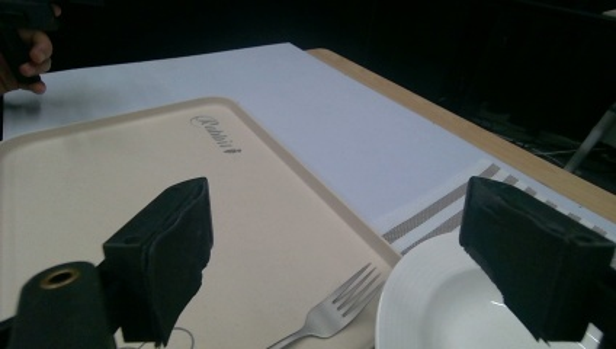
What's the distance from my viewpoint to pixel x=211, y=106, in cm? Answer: 45.0 cm
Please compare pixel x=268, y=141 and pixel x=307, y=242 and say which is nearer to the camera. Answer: pixel x=307, y=242
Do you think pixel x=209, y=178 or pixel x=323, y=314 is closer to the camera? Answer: pixel x=323, y=314
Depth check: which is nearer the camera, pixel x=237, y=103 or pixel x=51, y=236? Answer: pixel x=51, y=236
